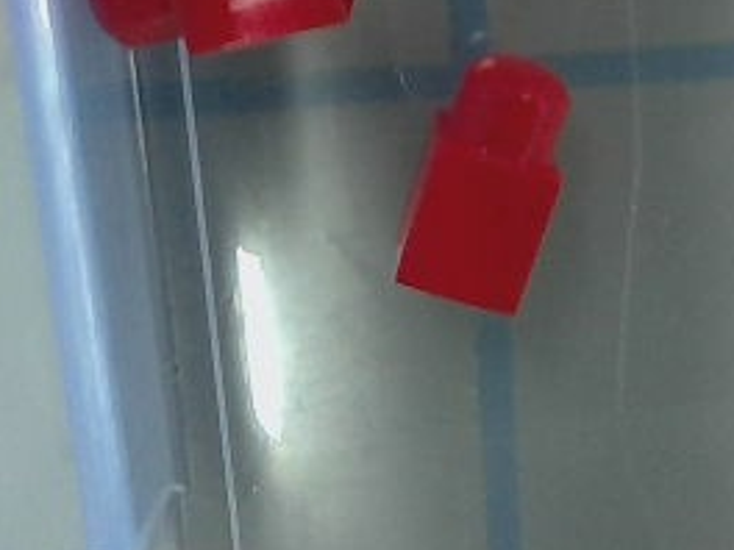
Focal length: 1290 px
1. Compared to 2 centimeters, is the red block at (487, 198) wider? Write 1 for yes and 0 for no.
1
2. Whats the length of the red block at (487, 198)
5.9 centimeters
